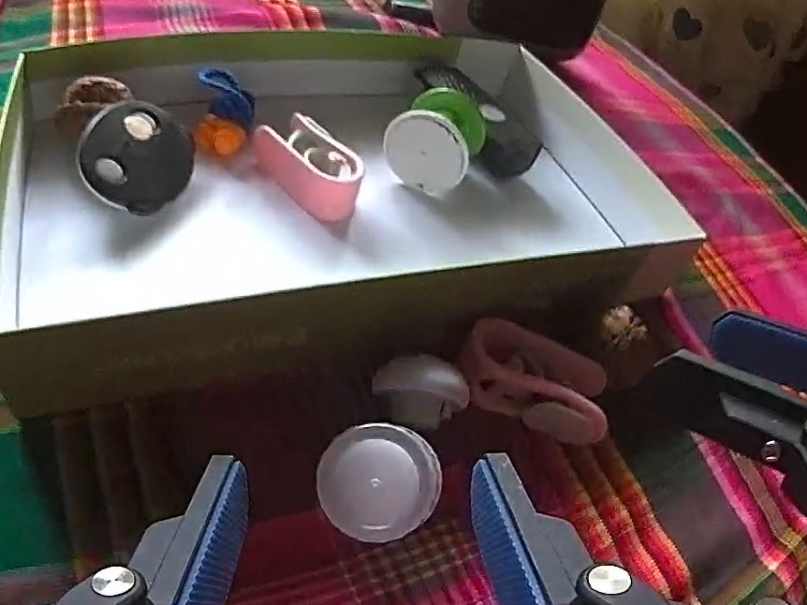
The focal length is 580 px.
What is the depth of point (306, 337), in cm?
14.7
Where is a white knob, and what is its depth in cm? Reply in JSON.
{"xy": [420, 389], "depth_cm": 14.3}
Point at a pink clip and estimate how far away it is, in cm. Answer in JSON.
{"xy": [533, 379], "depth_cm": 15.7}
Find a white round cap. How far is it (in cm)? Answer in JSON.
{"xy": [380, 482], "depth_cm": 12.4}
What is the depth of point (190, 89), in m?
0.227
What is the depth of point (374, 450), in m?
0.126
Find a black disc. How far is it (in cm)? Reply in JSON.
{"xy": [135, 154], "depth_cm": 17.8}
